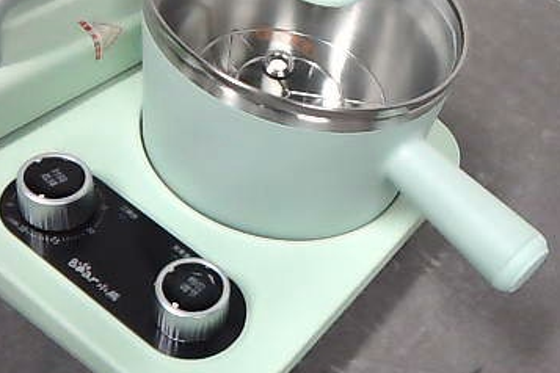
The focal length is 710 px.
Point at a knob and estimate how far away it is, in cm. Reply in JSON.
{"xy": [55, 184], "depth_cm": 32.7}
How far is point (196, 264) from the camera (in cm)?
32.0
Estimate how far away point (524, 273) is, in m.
0.312
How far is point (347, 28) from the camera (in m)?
0.353
